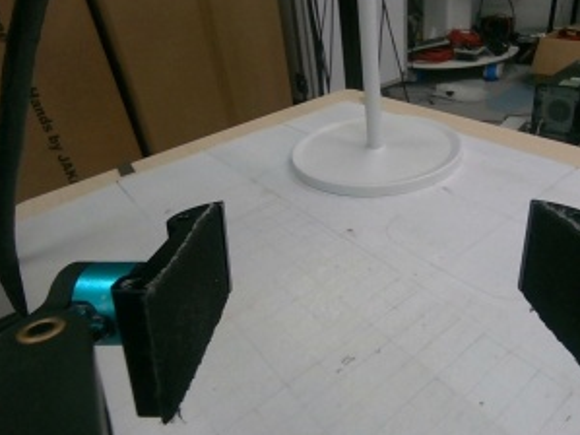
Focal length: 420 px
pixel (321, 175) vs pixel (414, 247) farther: pixel (321, 175)
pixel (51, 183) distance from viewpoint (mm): 1846
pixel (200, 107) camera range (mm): 1965
